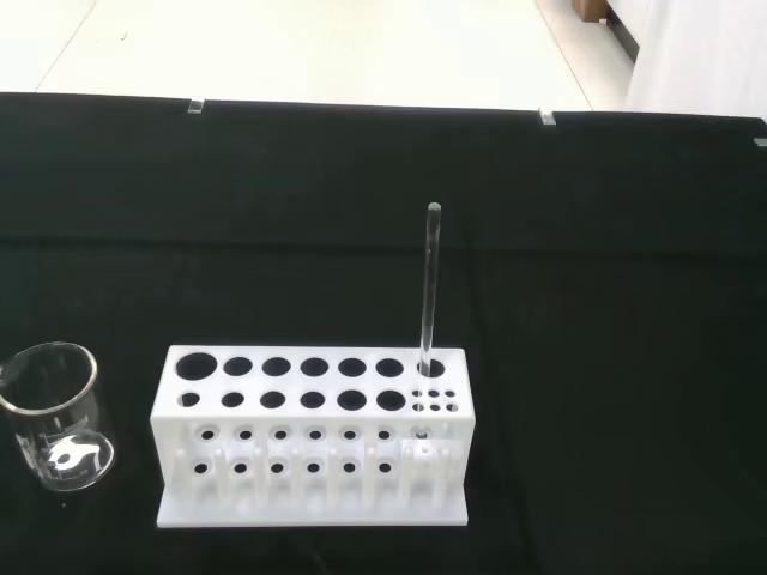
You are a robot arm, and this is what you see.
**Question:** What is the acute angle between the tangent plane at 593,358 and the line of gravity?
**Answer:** about 90 degrees

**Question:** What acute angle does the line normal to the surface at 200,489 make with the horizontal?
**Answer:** about 0 degrees

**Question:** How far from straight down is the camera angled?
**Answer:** about 49 degrees

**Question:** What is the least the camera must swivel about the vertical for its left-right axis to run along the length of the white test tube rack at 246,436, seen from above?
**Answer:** about 1 degree

